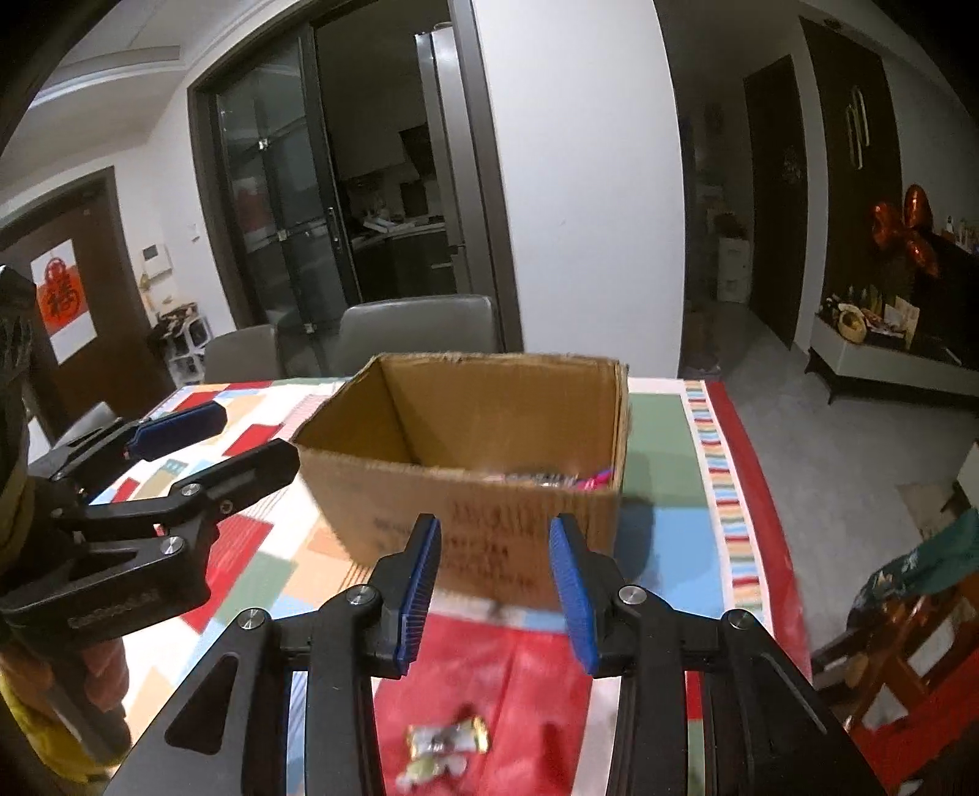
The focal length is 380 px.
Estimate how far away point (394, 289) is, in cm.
343.9
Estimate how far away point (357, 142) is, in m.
2.73
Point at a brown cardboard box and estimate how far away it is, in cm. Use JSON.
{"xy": [409, 438], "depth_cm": 40.9}
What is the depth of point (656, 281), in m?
1.14
